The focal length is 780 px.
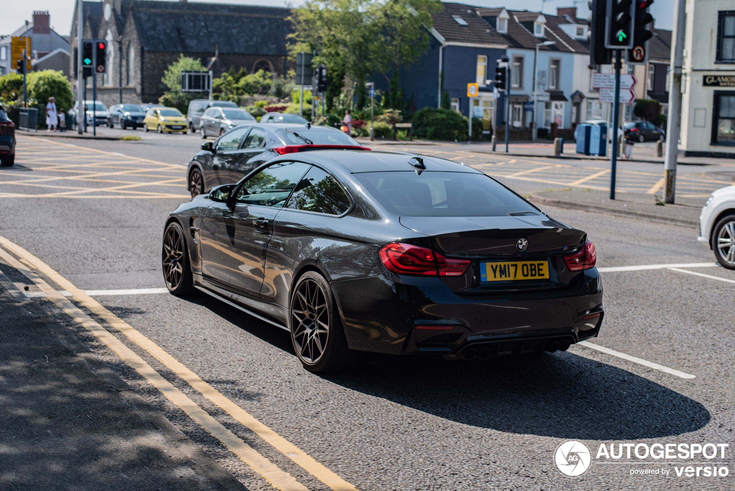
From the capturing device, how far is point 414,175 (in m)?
5.68

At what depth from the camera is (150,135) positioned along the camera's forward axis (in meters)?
42.6

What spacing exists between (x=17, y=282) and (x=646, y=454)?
6.00 m

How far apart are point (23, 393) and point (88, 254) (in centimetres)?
504

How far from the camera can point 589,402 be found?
4.86 metres

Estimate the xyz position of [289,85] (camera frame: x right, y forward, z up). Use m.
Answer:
(-6.49, 65.06, 13.37)

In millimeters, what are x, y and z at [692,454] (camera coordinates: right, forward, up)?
(1715, 4109, -1103)

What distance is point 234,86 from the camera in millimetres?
67625

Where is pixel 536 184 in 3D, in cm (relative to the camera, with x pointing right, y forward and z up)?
(446, 2061, 160)

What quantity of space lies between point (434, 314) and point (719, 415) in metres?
1.83

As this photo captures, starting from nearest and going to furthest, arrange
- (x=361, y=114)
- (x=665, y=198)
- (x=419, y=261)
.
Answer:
(x=419, y=261) → (x=665, y=198) → (x=361, y=114)

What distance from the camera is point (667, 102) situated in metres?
71.9

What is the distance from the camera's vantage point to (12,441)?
12.5 feet

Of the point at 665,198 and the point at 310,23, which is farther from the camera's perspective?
the point at 310,23

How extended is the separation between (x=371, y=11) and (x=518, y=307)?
50102 millimetres

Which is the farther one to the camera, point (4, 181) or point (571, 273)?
point (4, 181)

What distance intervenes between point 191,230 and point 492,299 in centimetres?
328

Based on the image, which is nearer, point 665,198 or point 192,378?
point 192,378

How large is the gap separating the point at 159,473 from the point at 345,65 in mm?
51549

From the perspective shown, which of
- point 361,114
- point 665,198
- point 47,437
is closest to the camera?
point 47,437

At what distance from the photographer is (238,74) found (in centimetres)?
7044

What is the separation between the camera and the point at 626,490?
12.1 feet

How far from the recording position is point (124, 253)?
944 centimetres
